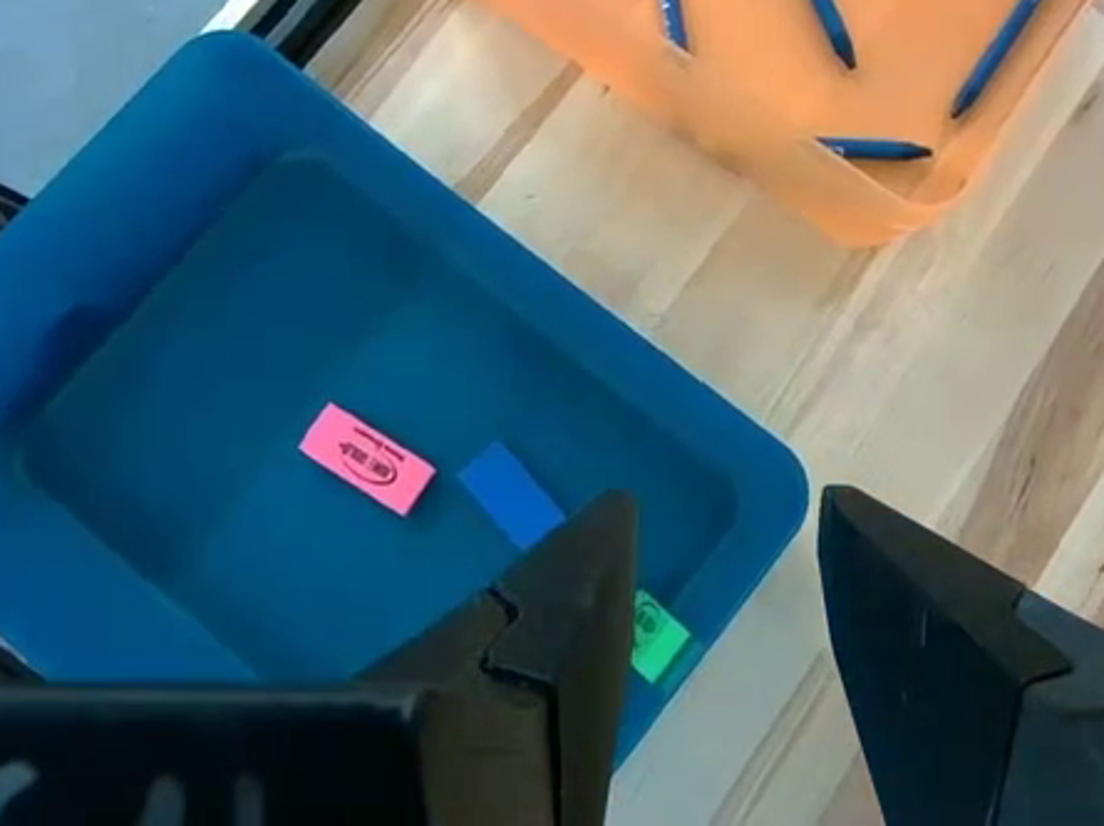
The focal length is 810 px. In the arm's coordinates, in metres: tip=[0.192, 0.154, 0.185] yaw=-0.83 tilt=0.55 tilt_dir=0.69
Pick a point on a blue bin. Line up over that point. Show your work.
Blue bin: at (241, 279)
Where the gripper would land: (683, 541)
Offset right in the picture ≈ -0.174 m
Offset up in the picture ≈ 0.103 m
Picture right, in the arm's axes = (cos(yaw), sin(yaw)) = (cos(-0.83), sin(-0.83)) = (0.675, -0.738)
Picture up, in the arm's axes = (-sin(yaw), cos(yaw)) = (0.738, 0.675)
Move = offset right × picture right + offset up × picture up = -0.174 × (0.675, -0.738) + 0.103 × (0.738, 0.675) = (-0.041, 0.198) m
Goal = tip + move = (0.192, 0.154) + (-0.041, 0.198) = (0.151, 0.352) m
Length of the move = √((-0.041)² + 0.198²) = 0.202 m
Lined up before the move (within 0.02 m)? 0.202 ≥ 0.02, so no
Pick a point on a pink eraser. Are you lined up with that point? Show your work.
Pink eraser: at (346, 445)
Where the gripper would land: (683, 541)
Offset right in the picture ≈ -0.125 m
Offset up in the picture ≈ 0.036 m
Picture right, in the arm's axes = (cos(yaw), sin(yaw)) = (cos(-0.83), sin(-0.83)) = (0.675, -0.738)
Picture up, in the arm's axes = (-sin(yaw), cos(yaw)) = (0.738, 0.675)
Move = offset right × picture right + offset up × picture up = -0.125 × (0.675, -0.738) + 0.036 × (0.738, 0.675) = (-0.058, 0.117) m
Goal = tip + move = (0.192, 0.154) + (-0.058, 0.117) = (0.134, 0.271) m
Length of the move = √((-0.058)² + 0.117²) = 0.131 m
Lined up (within 0.02 m)? 0.131 ≥ 0.02, so no
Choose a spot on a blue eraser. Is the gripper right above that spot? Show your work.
Blue eraser: at (504, 489)
Where the gripper would land: (683, 541)
Offset right in the picture ≈ -0.067 m
Offset up in the picture ≈ 0.020 m
Picture right, in the arm's axes = (cos(yaw), sin(yaw)) = (cos(-0.83), sin(-0.83)) = (0.675, -0.738)
Picture up, in the arm's axes = (-sin(yaw), cos(yaw)) = (0.738, 0.675)
Move = offset right × picture right + offset up × picture up = -0.067 × (0.675, -0.738) + 0.020 × (0.738, 0.675) = (-0.030, 0.063) m
Goal = tip + move = (0.192, 0.154) + (-0.030, 0.063) = (0.162, 0.217) m
Length of the move = √((-0.030)² + 0.063²) = 0.070 m
Lined up (within 0.02 m)? 0.070 ≥ 0.02, so no
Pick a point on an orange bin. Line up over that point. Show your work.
Orange bin: at (752, 40)
Where the gripper would land: (683, 541)
Offset right in the picture ≈ 0.032 m
Offset up in the picture ≈ 0.210 m
Picture right, in the arm's axes = (cos(yaw), sin(yaw)) = (cos(-0.83), sin(-0.83)) = (0.675, -0.738)
Picture up, in the arm's axes = (-sin(yaw), cos(yaw)) = (0.738, 0.675)
Move = offset right × picture right + offset up × picture up = 0.032 × (0.675, -0.738) + 0.210 × (0.738, 0.675) = (0.177, 0.118) m
Goal = tip + move = (0.192, 0.154) + (0.177, 0.118) = (0.369, 0.272) m
Length of the move = √(0.177² + 0.118²) = 0.213 m
Lined up before the move (within 0.02 m)? 0.213 ≥ 0.02, so no
